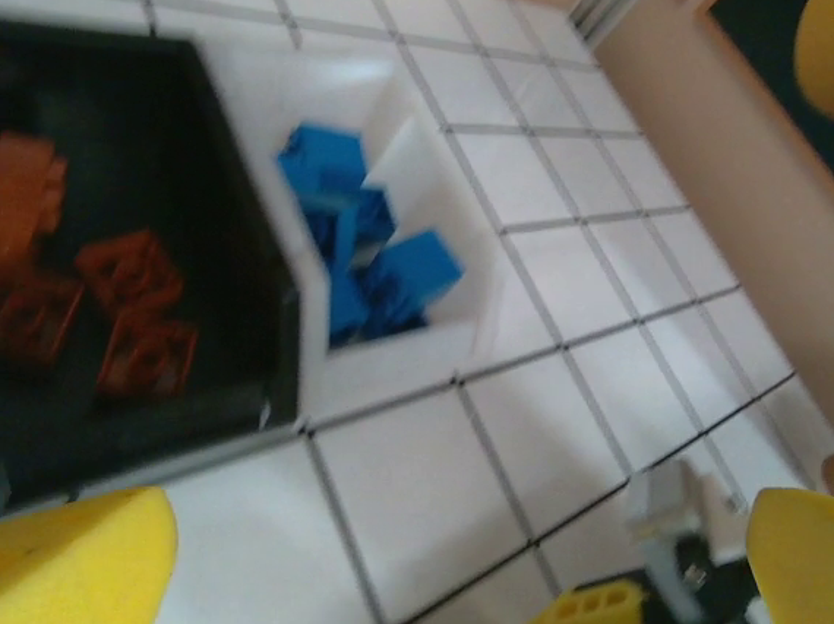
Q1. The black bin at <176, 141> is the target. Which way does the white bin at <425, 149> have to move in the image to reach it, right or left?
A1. left

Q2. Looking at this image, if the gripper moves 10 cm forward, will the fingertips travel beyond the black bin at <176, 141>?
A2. no

